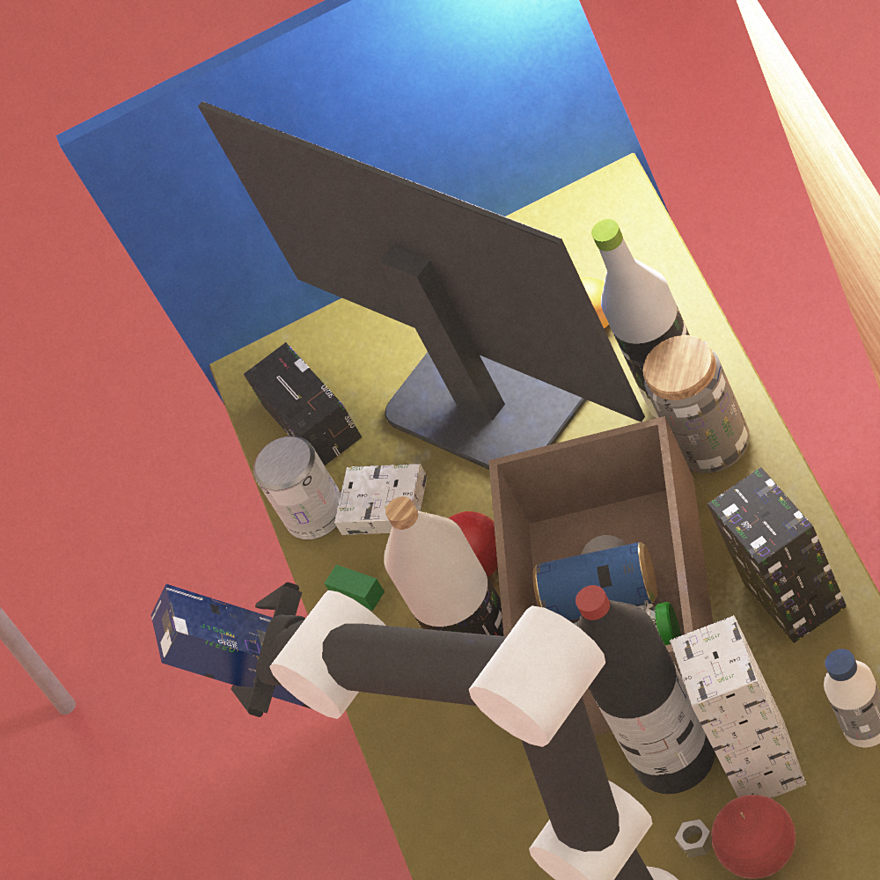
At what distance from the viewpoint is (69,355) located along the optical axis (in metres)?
5.061

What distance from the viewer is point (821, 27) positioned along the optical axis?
4.950 m

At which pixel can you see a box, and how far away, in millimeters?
(737, 710), 3176 millimeters

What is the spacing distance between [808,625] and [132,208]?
0.916 meters

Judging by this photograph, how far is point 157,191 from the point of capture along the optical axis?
145.06 inches

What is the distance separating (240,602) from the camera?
183.66 inches

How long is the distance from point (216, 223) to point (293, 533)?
37.3 centimetres

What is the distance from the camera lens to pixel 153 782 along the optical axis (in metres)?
4.528

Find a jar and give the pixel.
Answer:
[696,403]

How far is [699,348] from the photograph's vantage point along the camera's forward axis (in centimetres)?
348.0

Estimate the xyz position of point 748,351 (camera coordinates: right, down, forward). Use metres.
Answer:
(0.442, -0.127, 4.631)

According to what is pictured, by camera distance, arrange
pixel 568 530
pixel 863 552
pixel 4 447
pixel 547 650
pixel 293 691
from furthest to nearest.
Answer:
pixel 4 447 > pixel 863 552 > pixel 568 530 > pixel 293 691 > pixel 547 650

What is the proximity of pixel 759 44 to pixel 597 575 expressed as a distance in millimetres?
737

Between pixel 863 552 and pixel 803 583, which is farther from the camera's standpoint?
pixel 863 552

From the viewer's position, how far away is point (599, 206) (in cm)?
385.3

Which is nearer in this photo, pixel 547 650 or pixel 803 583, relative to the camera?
pixel 547 650

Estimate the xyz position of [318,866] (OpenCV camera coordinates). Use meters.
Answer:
(-0.164, 0.574, 4.358)

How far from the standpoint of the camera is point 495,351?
11.824 ft

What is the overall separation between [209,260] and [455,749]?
69.1 cm
